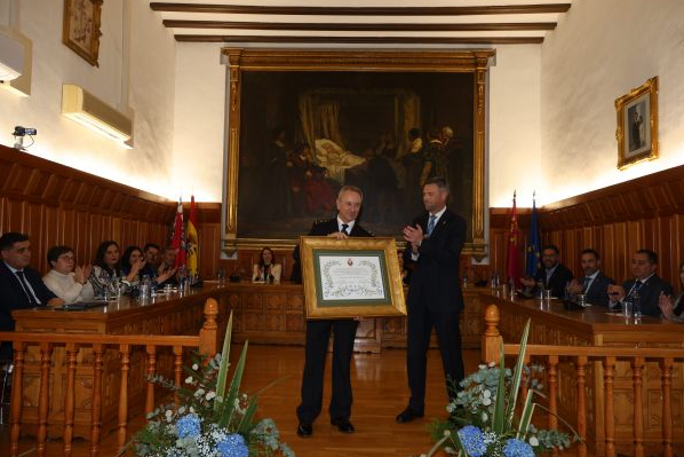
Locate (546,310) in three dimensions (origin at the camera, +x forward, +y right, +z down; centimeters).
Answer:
(474, 174, 70)

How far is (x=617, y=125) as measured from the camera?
6635 millimetres

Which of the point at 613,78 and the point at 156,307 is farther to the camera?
the point at 613,78

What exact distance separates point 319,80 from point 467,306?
455cm

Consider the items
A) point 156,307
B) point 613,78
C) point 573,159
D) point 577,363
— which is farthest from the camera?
point 573,159

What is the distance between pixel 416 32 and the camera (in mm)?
9318

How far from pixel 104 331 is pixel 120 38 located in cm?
499

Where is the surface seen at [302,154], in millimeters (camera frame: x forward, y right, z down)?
(9544, -678, -1276)

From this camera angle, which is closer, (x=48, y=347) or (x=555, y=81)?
(x=48, y=347)

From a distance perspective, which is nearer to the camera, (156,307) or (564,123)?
(156,307)

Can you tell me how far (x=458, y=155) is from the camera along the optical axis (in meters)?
9.52

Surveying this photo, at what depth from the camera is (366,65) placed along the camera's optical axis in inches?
378

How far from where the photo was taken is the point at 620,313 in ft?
14.4

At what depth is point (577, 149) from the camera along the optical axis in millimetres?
7979

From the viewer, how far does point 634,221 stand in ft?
20.3

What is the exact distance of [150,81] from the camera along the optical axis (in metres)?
8.55

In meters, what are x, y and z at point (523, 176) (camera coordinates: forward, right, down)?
(9.54, 3.11, -0.88)

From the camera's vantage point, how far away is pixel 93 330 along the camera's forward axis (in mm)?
3821

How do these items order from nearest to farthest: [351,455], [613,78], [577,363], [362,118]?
[577,363] < [351,455] < [613,78] < [362,118]

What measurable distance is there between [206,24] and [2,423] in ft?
22.9

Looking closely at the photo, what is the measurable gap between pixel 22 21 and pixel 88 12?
4.55 feet

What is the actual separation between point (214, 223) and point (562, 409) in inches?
261

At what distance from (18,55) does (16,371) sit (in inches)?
124
